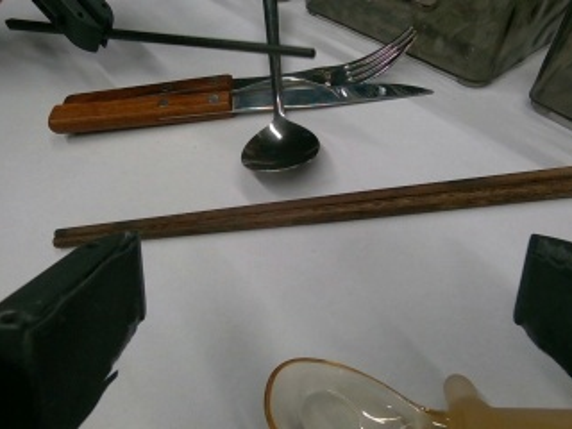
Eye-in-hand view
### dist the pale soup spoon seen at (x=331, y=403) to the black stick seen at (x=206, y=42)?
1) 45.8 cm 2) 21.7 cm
2)

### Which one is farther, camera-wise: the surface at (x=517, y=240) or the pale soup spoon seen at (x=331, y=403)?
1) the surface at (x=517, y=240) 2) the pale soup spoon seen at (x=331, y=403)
1)

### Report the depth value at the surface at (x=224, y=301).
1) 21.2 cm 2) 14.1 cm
2)

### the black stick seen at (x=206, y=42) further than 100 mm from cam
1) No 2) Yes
2)

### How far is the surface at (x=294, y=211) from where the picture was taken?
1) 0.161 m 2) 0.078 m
1)

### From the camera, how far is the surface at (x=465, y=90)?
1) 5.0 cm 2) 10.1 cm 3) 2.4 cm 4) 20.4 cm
4)

